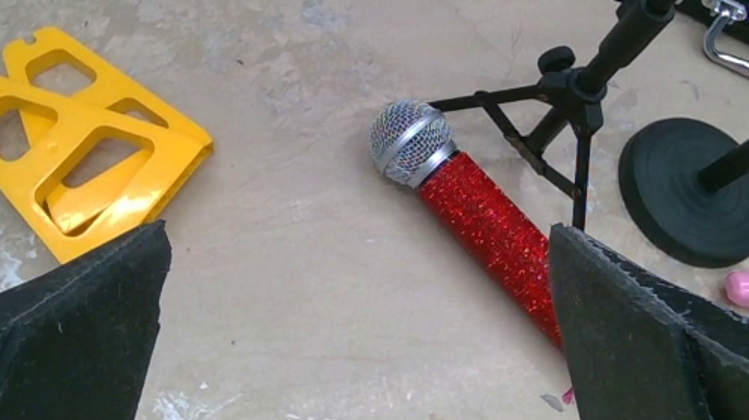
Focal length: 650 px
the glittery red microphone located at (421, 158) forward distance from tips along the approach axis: 0.157 m
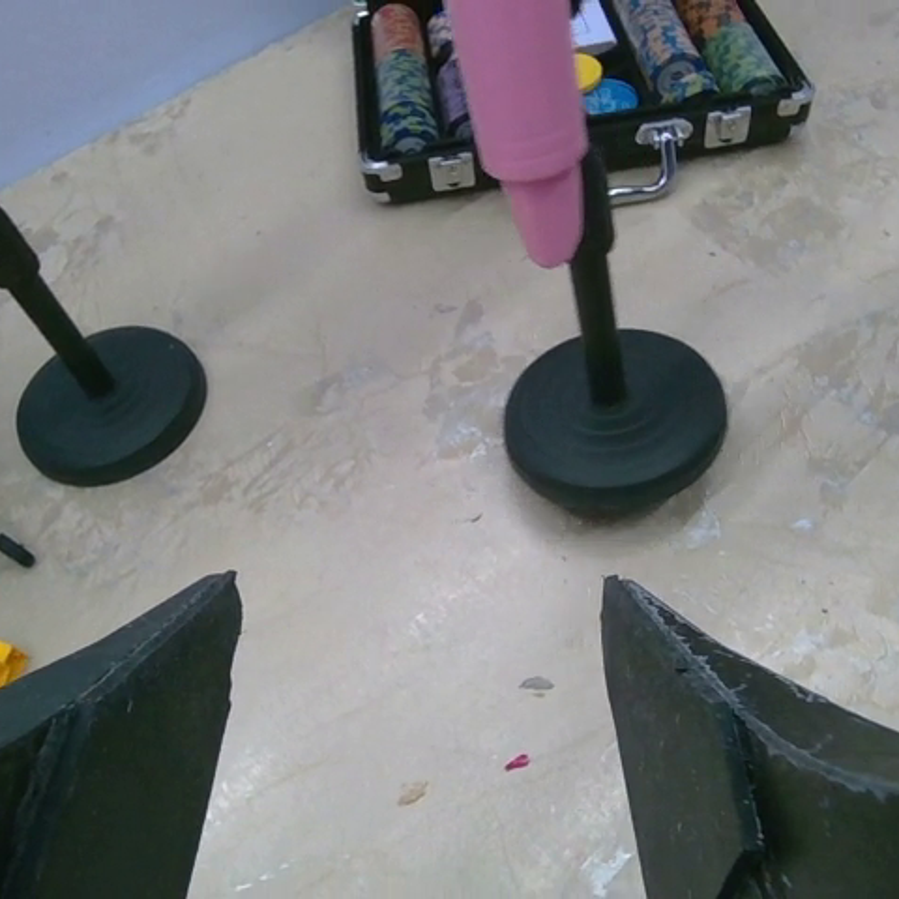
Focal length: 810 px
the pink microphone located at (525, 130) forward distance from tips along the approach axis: 0.141 m
